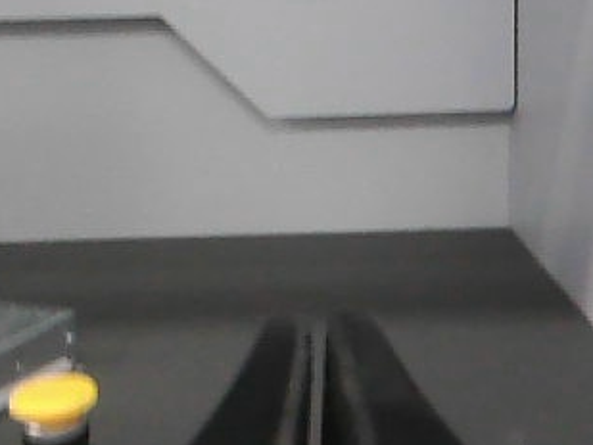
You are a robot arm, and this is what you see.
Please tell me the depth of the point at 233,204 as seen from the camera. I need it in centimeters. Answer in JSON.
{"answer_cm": 103.8}
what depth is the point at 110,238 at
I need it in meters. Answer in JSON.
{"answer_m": 1.047}
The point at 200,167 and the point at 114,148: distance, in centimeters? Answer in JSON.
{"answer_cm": 9.5}
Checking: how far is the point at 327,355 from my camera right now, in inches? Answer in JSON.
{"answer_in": 4.2}
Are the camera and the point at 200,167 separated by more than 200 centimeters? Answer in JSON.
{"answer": false}
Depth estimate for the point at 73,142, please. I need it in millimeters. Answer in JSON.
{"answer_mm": 1026}
